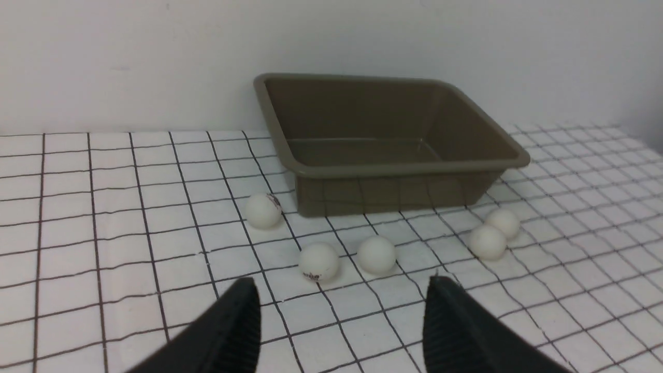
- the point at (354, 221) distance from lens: 550 millimeters
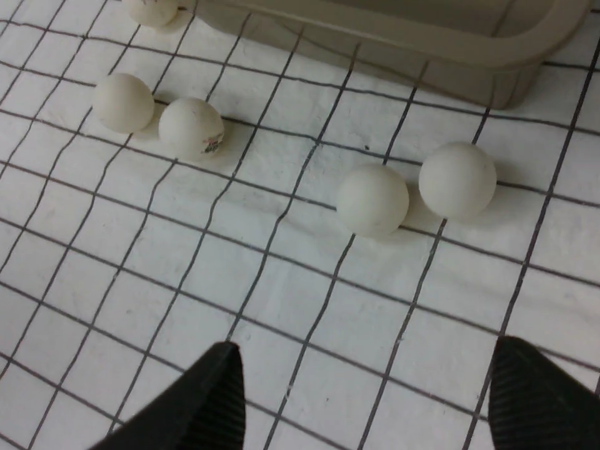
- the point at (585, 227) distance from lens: 282 millimeters
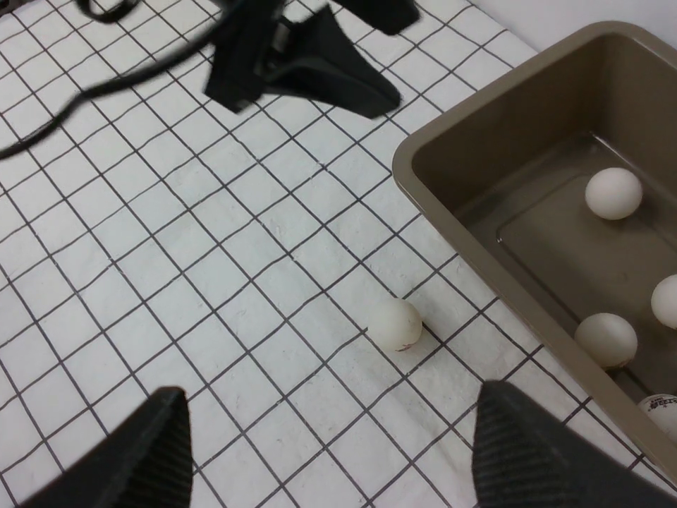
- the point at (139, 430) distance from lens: 95 millimeters
